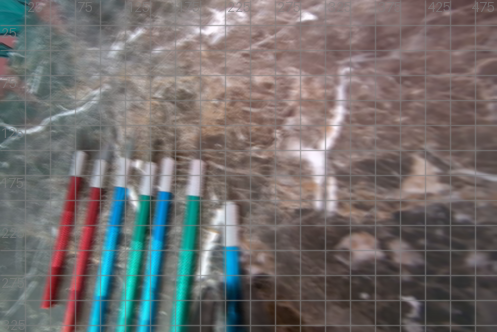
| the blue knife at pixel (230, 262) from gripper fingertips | 13 mm |
